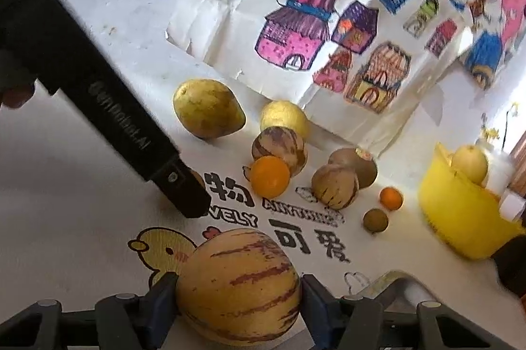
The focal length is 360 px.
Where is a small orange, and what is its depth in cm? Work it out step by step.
Pixel: (269, 176)
Edges: (264, 197), (274, 156)
Size in the image = sqrt((274 - 264)^2 + (197 - 156)^2) = 42 px
Physical size ≈ 3.4 cm
Depth = focal length * physical size / size in the image = 360 * 3.4 / 42 = 29.1 cm
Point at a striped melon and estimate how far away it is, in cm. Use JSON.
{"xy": [237, 290], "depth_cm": 12.0}
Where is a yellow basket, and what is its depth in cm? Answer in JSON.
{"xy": [463, 213], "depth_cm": 42.4}
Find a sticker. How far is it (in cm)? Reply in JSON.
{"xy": [293, 36], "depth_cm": 37.5}
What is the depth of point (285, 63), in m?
0.393
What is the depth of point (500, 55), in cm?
45.3
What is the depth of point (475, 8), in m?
0.393
